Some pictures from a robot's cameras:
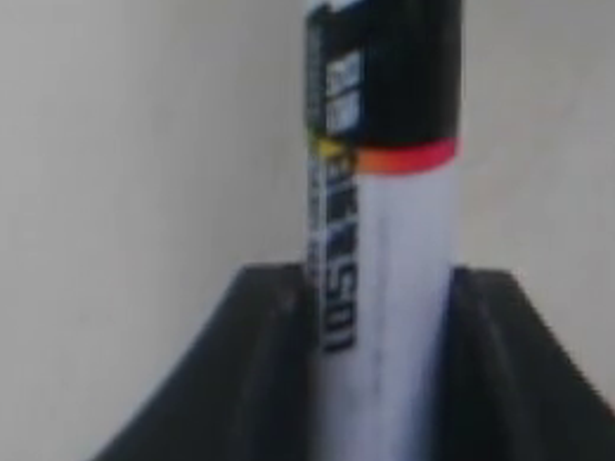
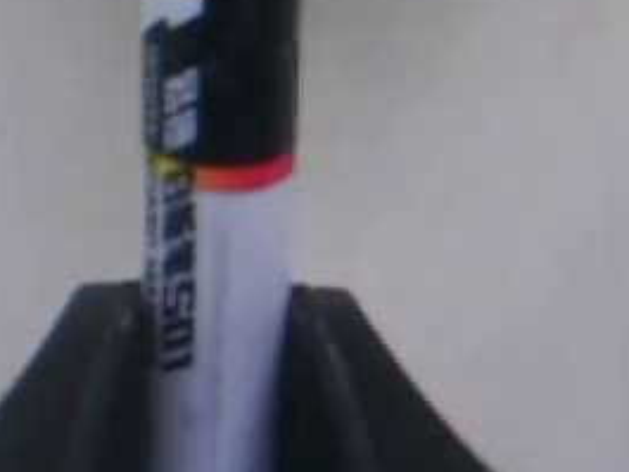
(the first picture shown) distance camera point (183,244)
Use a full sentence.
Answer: From where the picture was taken, point (183,244) is about 159 mm away.
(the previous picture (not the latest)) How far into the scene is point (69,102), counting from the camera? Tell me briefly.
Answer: The camera sees point (69,102) at a depth of 157 mm.
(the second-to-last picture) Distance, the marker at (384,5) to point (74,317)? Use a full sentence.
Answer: The direct distance between the marker at (384,5) and point (74,317) works out to 89 mm.
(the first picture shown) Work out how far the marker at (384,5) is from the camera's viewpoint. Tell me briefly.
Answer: The marker at (384,5) sits 93 mm from the camera.
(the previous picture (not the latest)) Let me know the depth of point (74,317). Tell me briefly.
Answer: Judging by eye, point (74,317) is 168 mm from the camera.
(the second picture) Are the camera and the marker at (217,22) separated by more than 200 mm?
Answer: nope
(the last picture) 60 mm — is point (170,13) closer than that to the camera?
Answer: nope
